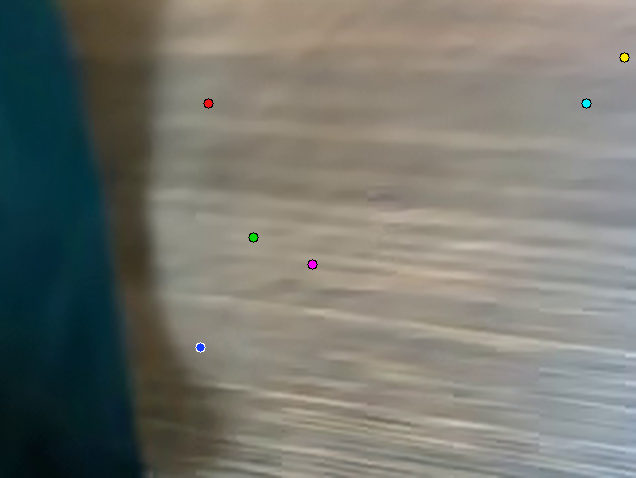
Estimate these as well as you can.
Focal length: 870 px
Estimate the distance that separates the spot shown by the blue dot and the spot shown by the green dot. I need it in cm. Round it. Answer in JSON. {"answer_cm": 2}
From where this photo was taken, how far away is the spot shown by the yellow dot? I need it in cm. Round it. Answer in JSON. {"answer_cm": 13}
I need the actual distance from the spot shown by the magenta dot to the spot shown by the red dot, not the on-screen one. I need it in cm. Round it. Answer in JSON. {"answer_cm": 3}
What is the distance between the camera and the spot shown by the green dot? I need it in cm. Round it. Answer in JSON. {"answer_cm": 14}
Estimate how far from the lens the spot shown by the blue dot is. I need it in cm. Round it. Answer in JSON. {"answer_cm": 14}
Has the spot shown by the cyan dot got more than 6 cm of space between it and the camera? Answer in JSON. {"answer": true}
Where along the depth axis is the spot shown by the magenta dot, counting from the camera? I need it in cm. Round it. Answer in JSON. {"answer_cm": 14}
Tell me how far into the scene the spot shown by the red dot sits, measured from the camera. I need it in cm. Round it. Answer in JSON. {"answer_cm": 13}
